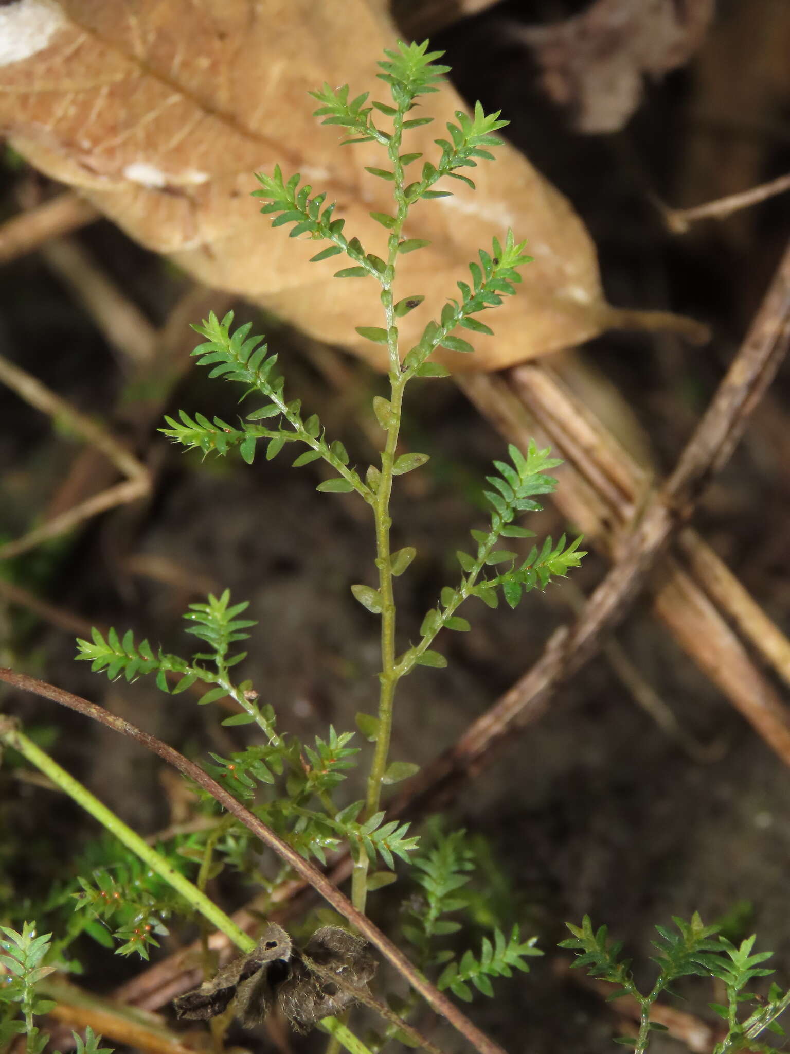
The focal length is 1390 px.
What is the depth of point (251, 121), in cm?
12.6
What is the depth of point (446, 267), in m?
0.13
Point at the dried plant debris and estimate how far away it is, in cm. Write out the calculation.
Position in the image: (288, 980)
Endpoints: (174, 1003), (374, 959)
Size in pixels = √((374 - 174)² + (1003 - 959)²) = 205 px
Actual size ≈ 1.5 cm
Distance = focal length × actual size / size in pixels = 1390 × 1.5 / 205 = 10.2 cm
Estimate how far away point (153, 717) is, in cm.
14.5
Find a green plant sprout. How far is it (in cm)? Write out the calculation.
Position in the image: (410, 364)
Endpoints: (359, 908), (384, 60)
Size in pixels = √((384 - 359)² + (908 - 60)²) = 848 px
Actual size ≈ 6.1 cm
Distance = focal length × actual size / size in pixels = 1390 × 6.1 / 848 = 10.0 cm
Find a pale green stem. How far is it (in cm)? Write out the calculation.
Position in the image: (382, 519)
Endpoints: (363, 905), (401, 114)
Size in pixels = √((401 - 363)² + (905 - 114)²) = 792 px
Actual size ≈ 5.9 cm
Distance = focal length × actual size / size in pixels = 1390 × 5.9 / 792 = 10.4 cm
